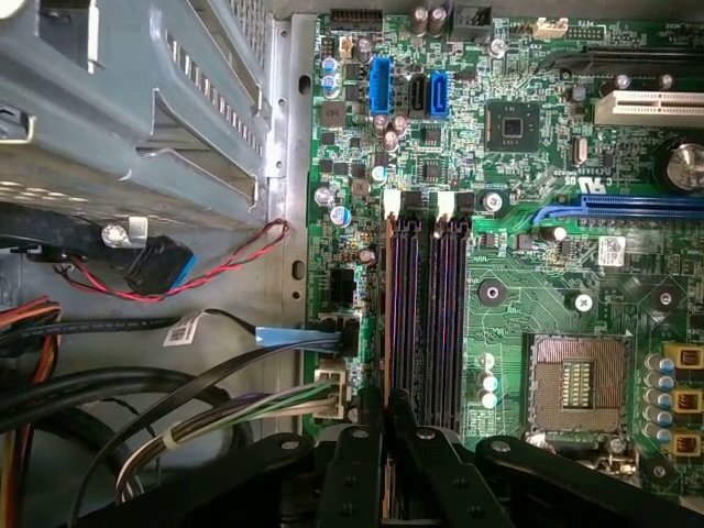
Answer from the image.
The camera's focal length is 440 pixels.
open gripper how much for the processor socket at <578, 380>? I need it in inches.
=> 1.7 in
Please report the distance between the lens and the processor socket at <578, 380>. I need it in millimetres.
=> 186 mm
